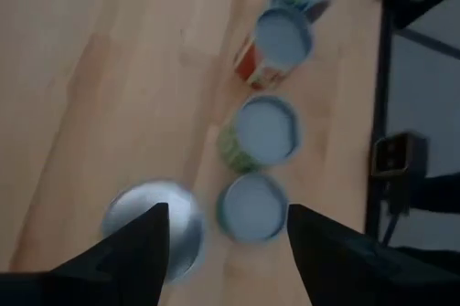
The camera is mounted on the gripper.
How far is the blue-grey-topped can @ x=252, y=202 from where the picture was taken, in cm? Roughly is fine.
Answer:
About 28 centimeters
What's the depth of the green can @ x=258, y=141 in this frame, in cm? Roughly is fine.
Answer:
About 27 centimeters
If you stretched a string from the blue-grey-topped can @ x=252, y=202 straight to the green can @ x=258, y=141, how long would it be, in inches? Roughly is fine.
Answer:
About 2 inches
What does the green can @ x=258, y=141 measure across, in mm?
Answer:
About 82 millimeters
